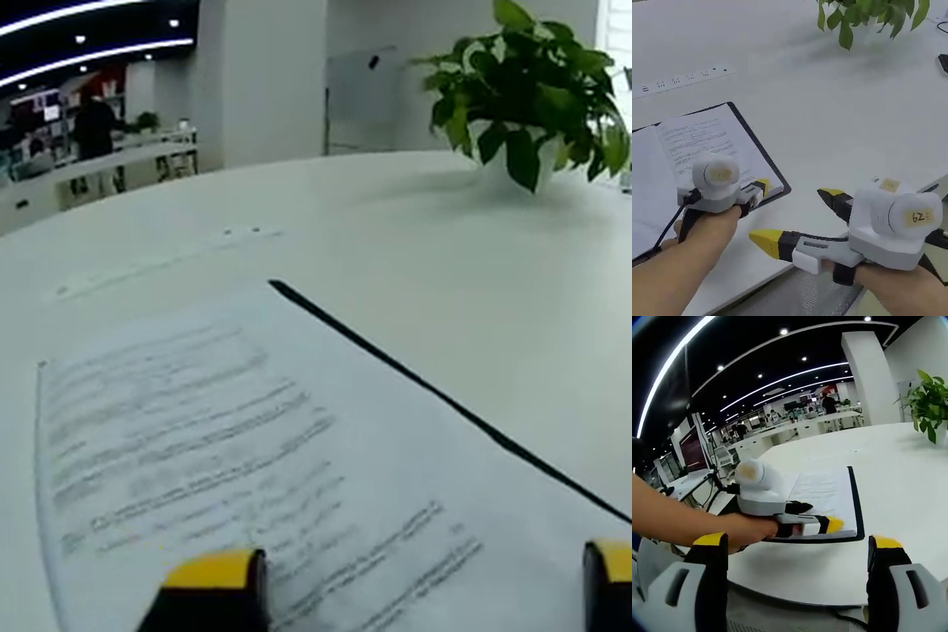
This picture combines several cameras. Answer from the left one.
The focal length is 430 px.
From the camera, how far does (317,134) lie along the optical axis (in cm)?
285.3

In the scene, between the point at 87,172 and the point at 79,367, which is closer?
the point at 79,367

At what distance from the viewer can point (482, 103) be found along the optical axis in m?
0.59

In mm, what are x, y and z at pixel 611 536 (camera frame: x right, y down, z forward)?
(97, 75, 104)

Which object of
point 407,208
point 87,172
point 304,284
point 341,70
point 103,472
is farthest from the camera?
point 341,70

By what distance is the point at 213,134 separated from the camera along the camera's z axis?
2571 mm

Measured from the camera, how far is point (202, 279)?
369 millimetres

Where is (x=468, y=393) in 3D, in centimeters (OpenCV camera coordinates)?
(7.7, 4.0, 20.4)

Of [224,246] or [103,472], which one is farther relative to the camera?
[224,246]

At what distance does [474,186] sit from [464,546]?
72.1 centimetres

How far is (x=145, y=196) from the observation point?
31.84 inches

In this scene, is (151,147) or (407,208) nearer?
(407,208)

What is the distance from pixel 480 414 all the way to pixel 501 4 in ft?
2.58

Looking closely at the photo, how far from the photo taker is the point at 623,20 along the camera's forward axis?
4.618 feet

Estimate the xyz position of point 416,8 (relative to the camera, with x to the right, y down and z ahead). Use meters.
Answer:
(0.565, -2.348, 2.547)

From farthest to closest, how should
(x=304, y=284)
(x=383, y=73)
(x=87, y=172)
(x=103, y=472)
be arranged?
(x=383, y=73)
(x=87, y=172)
(x=304, y=284)
(x=103, y=472)

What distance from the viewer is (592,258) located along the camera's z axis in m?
0.38

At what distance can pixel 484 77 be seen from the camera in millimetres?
580

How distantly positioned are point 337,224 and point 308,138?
2609 millimetres

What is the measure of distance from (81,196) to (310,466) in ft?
15.07

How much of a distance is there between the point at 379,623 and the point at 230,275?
1.024 ft

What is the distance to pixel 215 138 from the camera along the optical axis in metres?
2.56

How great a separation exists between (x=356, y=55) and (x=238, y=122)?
124.6 cm
